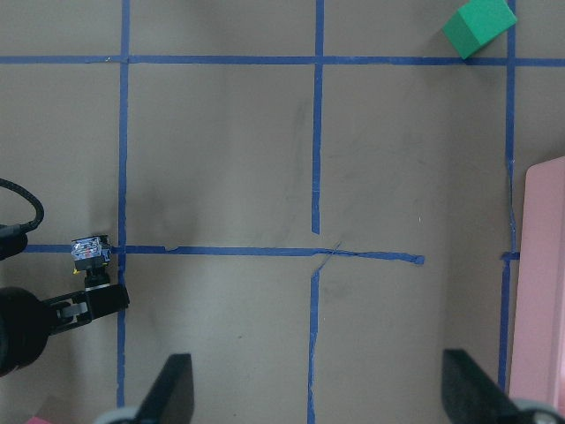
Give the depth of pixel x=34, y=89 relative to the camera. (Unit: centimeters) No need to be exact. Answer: 51 centimeters
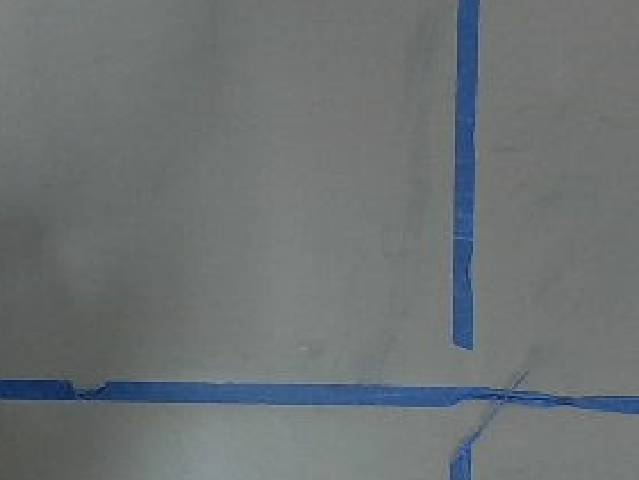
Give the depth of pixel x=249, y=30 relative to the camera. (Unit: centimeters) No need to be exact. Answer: 52 centimeters
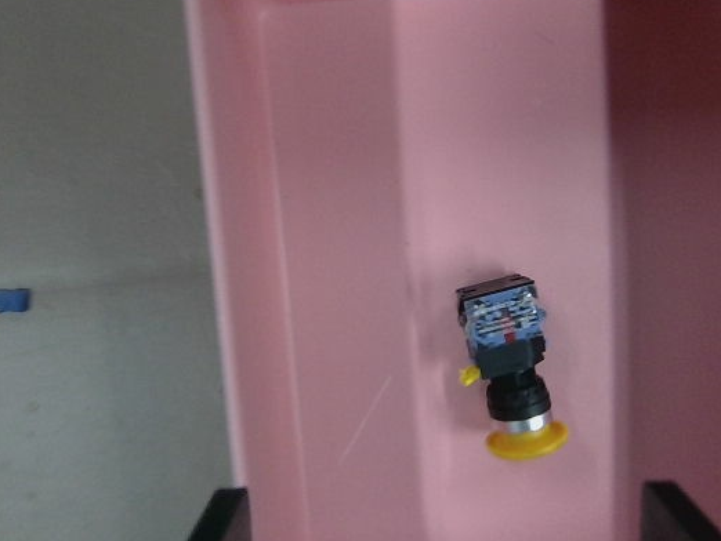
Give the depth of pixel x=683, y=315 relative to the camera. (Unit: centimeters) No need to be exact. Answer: 31 centimeters
